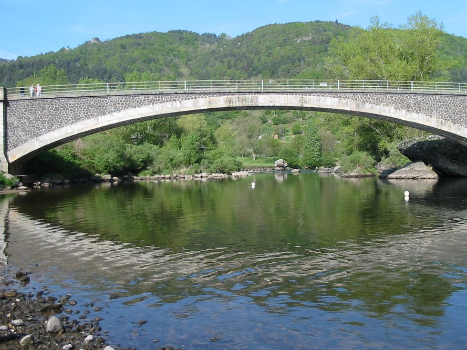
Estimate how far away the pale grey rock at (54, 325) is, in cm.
686.7
